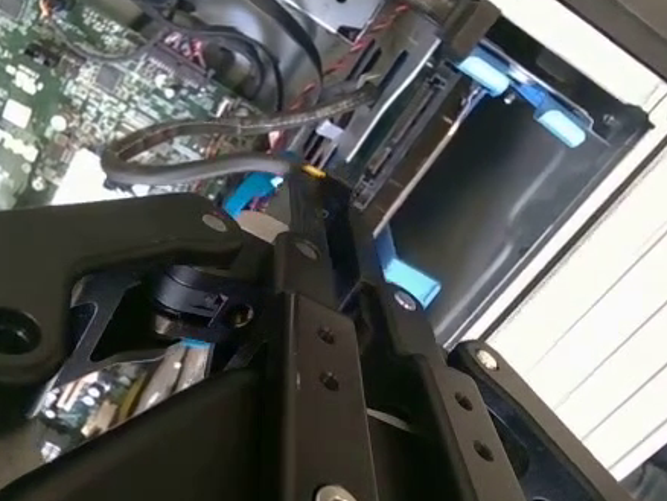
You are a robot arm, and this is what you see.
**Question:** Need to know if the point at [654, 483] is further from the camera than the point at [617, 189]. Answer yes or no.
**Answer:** yes

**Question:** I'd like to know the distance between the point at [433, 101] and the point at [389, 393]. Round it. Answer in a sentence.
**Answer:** The direct distance between the point at [433, 101] and the point at [389, 393] works out to 5 in.

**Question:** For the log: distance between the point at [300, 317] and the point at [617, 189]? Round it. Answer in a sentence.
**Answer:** distance from the point at [300, 317] to the point at [617, 189] is roughly 5 in

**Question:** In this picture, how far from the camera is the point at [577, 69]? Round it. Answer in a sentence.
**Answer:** From the lens, the point at [577, 69] is about 7 in away.

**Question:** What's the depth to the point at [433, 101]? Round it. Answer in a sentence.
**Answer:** From the lens, the point at [433, 101] is about 8 in away.

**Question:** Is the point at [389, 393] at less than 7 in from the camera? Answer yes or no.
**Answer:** yes

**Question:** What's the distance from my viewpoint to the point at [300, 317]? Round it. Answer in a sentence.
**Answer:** The z-distance from the camera to the point at [300, 317] is 4 in.

